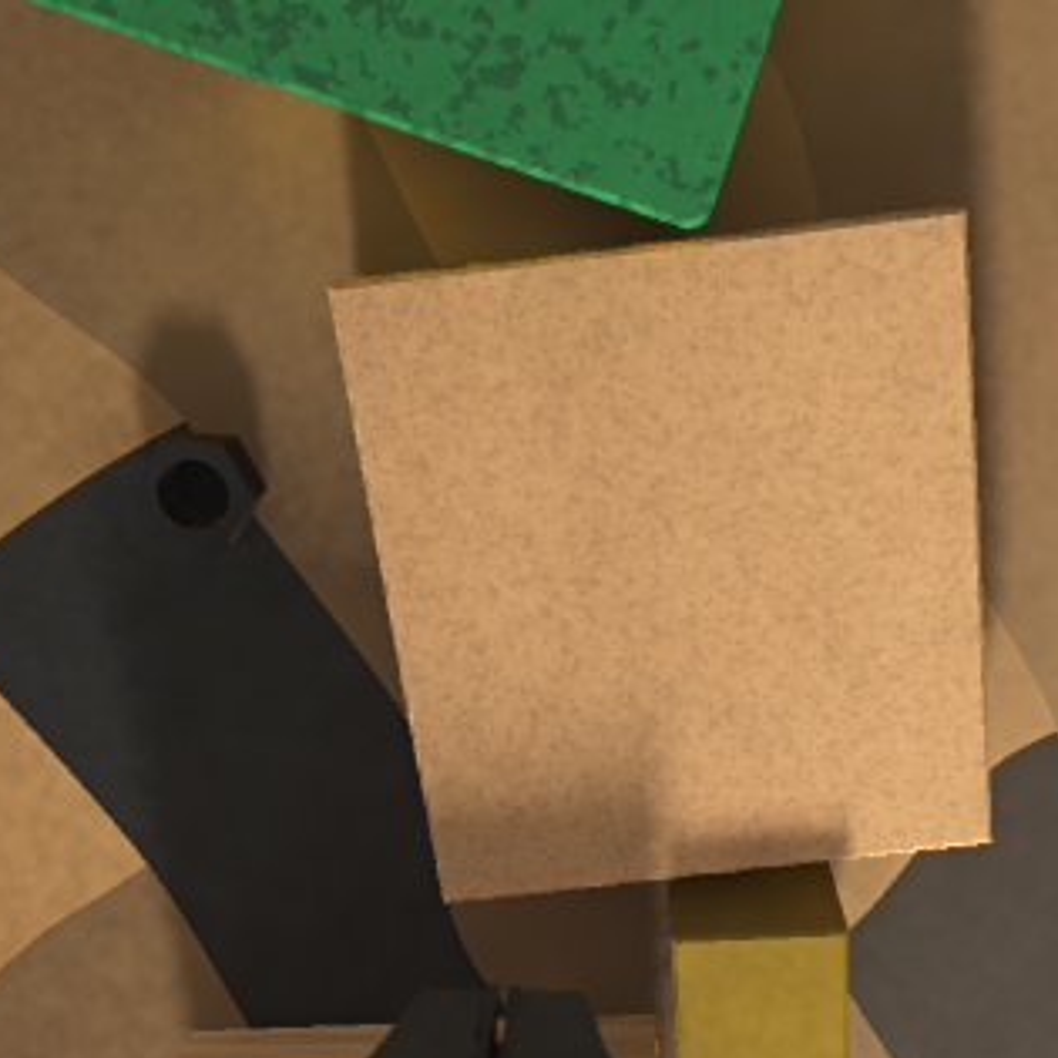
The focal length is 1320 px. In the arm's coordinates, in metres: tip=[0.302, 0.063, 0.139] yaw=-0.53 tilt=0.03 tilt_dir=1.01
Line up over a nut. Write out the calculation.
Nut: at (169, 505)
Spot straight below the gripper: (562, 683)
Gap right in the picture ~ -0.062 m
Gap up in the picture ~ 0.023 m
Picture right, in the arm's axes = (cos(yaw), sin(yaw)) = (cos(-0.53), sin(-0.53)) = (0.863, -0.506)
Picture up, in the arm's axes = (-sin(yaw), cos(yaw)) = (0.506, 0.863)
Move = gap right * picture right + gap up * picture up = -0.062 * (0.863, -0.506) + 0.023 * (0.506, 0.863) = (-0.042, 0.051) m
Target = tip + move = (0.302, 0.063) + (-0.042, 0.051) = (0.260, 0.114) m
Distance to move = sqrt((-0.042)**2 + 0.051**2) = 0.066 m
Lined up already (within 0.02 m)? 0.066 >= 0.02, so no
